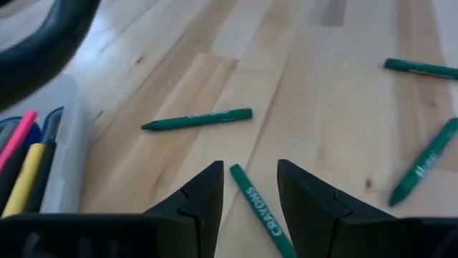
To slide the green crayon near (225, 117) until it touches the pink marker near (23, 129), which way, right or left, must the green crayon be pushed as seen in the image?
left
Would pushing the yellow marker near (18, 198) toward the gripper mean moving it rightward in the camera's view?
yes
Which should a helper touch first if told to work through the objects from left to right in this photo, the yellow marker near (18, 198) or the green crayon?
the yellow marker
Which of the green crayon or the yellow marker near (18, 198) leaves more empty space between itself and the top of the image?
the yellow marker
